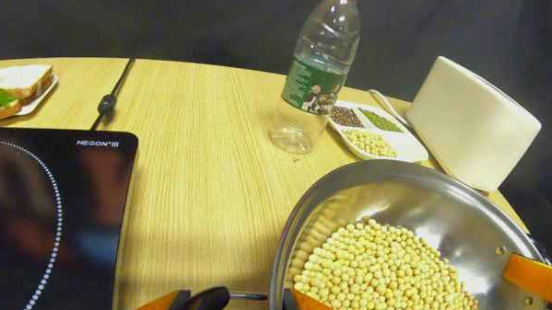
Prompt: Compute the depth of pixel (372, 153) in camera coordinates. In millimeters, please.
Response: Pixel (372, 153) appears at a camera distance of 358 millimeters.

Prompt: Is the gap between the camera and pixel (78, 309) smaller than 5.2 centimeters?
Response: Nope

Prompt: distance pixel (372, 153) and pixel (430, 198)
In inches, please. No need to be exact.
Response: The distance from pixel (372, 153) to pixel (430, 198) is 5 inches.

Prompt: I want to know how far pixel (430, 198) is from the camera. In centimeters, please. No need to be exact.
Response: Relative to the camera, pixel (430, 198) sits at a depth of 24 centimeters.

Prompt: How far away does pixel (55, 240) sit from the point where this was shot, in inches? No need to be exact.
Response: Seen from the camera, pixel (55, 240) lies at a depth of 5 inches.

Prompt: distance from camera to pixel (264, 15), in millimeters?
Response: The z-distance from the camera to pixel (264, 15) is 534 millimeters.

